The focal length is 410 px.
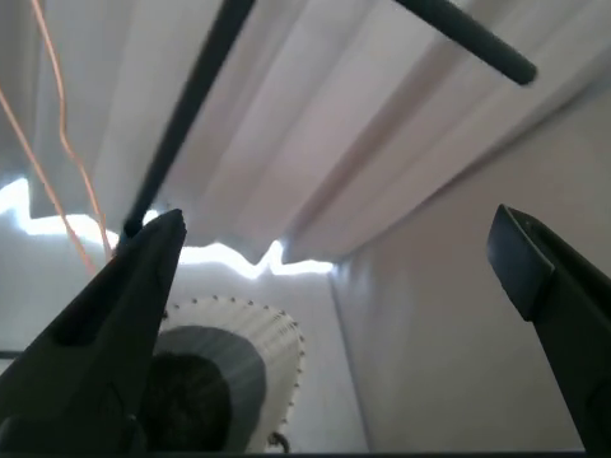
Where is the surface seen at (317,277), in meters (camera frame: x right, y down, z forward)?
(0.047, 0.185, 1.557)

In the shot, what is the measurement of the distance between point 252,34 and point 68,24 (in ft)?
1.07

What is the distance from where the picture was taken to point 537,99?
1.04 m

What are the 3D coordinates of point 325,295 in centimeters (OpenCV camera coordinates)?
(7.6, 25.0, 154.3)

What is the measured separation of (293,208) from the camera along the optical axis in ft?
4.13

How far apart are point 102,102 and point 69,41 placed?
5.35 inches

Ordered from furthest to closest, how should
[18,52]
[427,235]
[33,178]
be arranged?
[427,235]
[33,178]
[18,52]

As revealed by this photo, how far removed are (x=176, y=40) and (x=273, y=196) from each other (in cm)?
51.9

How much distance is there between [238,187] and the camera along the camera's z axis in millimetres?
1133

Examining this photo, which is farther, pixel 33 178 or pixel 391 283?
pixel 391 283

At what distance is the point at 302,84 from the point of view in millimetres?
895

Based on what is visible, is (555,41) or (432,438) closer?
(555,41)

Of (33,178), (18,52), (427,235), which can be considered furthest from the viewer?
(427,235)

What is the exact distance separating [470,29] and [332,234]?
1.11 meters

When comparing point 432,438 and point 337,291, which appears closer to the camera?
point 432,438

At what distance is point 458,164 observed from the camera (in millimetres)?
1211

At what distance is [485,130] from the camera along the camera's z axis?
43.69 inches

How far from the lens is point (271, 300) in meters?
1.41

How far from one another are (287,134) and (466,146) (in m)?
0.52

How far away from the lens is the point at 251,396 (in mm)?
949

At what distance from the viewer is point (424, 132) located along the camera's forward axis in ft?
3.57

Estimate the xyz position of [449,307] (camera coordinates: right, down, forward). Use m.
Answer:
(0.427, 0.231, 1.207)

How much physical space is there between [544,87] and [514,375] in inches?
28.67
